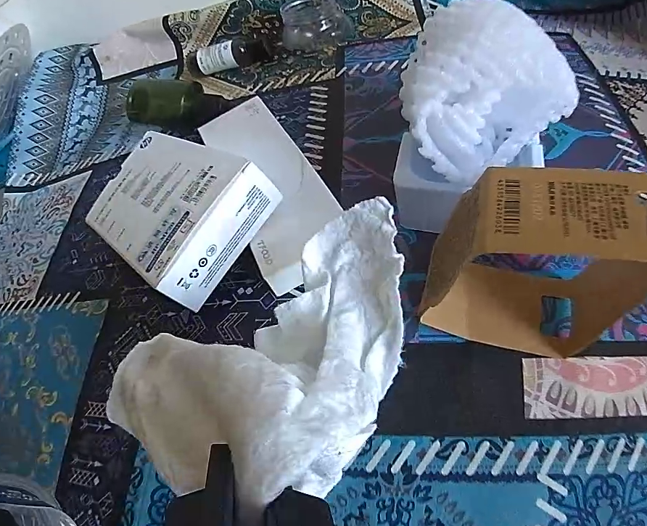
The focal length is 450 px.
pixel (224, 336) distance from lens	0.208 m
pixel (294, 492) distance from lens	0.087 m
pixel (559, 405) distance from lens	0.152 m
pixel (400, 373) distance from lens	0.177 m
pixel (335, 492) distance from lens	0.154 m
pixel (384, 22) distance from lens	0.356 m
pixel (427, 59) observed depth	0.174 m
